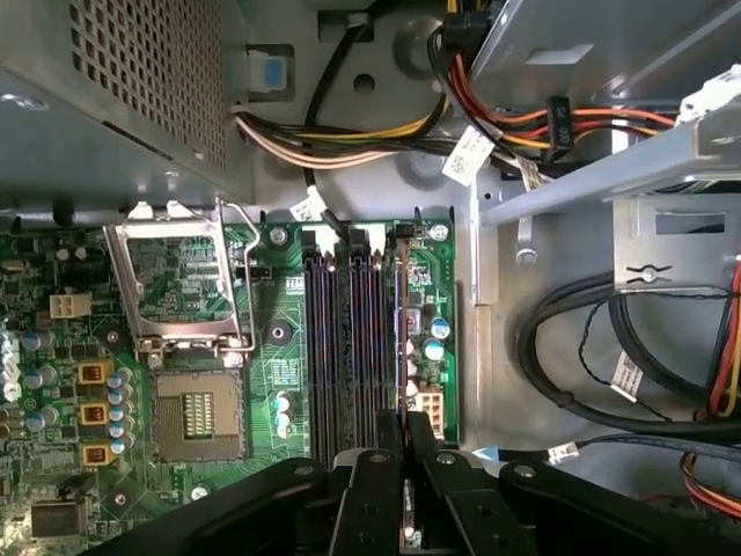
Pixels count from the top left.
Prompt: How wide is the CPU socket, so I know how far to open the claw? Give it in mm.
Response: Approximately 41 mm.

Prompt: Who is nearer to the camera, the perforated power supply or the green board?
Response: The perforated power supply.

